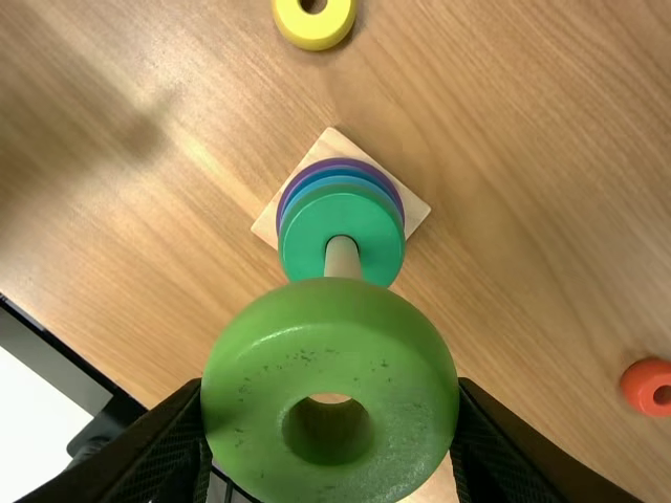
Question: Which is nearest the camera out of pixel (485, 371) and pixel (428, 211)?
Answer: pixel (428, 211)

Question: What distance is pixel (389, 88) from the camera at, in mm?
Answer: roughly 257 mm

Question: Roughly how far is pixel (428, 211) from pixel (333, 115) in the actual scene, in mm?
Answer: roughly 86 mm

